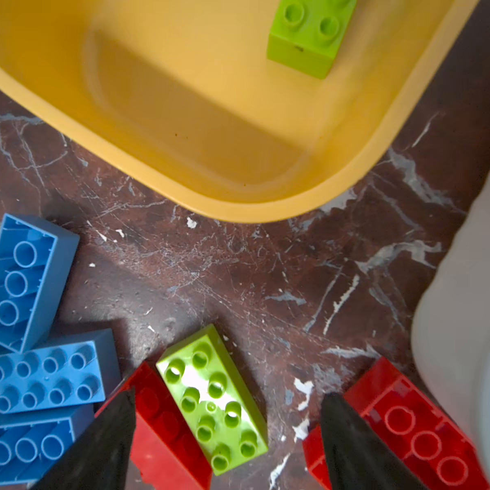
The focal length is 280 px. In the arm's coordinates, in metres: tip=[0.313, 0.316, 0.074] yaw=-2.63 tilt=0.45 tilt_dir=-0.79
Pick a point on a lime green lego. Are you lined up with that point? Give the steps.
Lime green lego: at (202, 378)
Where the gripper would land: (234, 336)
Offset right in the picture ~ -0.015 m
Offset up in the picture ~ -0.015 m
Picture right, in the arm's axes = (cos(yaw), sin(yaw)) = (cos(-2.63), sin(-2.63)) = (-0.872, -0.490)
Picture up, in the arm's axes = (-sin(yaw), cos(yaw)) = (0.490, -0.872)
Move = offset right * picture right + offset up * picture up = -0.015 * (-0.872, -0.490) + (-0.015) * (0.490, -0.872) = (0.006, 0.020) m
New position = tip + move = (0.313, 0.316) + (0.006, 0.020) = (0.319, 0.336) m
Length of the move = sqrt(0.006**2 + 0.020**2) = 0.021 m
Lined up (within 0.02 m)? 0.021 >= 0.02, so no
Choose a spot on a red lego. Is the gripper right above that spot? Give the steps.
Red lego: at (420, 434)
Where the gripper would land: (234, 336)
Offset right in the picture ~ 0.089 m
Offset up in the picture ~ -0.034 m
Picture right, in the arm's axes = (cos(yaw), sin(yaw)) = (cos(-2.63), sin(-2.63)) = (-0.872, -0.490)
Picture up, in the arm's axes = (-sin(yaw), cos(yaw)) = (0.490, -0.872)
Move = offset right * picture right + offset up * picture up = 0.089 * (-0.872, -0.490) + (-0.034) * (0.490, -0.872) = (-0.094, -0.014) m
New position = tip + move = (0.313, 0.316) + (-0.094, -0.014) = (0.219, 0.302) m
Length of the move = sqrt((-0.094)**2 + (-0.014)**2) = 0.095 m
Lined up (within 0.02 m)? 0.095 >= 0.02, so no
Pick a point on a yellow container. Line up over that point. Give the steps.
Yellow container: at (153, 79)
Where the gripper would land: (234, 336)
Offset right in the picture ~ -0.042 m
Offset up in the picture ~ 0.133 m
Picture right, in the arm's axes = (cos(yaw), sin(yaw)) = (cos(-2.63), sin(-2.63)) = (-0.872, -0.490)
Picture up, in the arm's axes = (-sin(yaw), cos(yaw)) = (0.490, -0.872)
Move = offset right * picture right + offset up * picture up = -0.042 * (-0.872, -0.490) + 0.133 * (0.490, -0.872) = (0.102, -0.095) m
New position = tip + move = (0.313, 0.316) + (0.102, -0.095) = (0.415, 0.221) m
Length of the move = sqrt(0.102**2 + (-0.095)**2) = 0.139 m
Lined up before the move (within 0.02 m)? 0.139 >= 0.02, so no
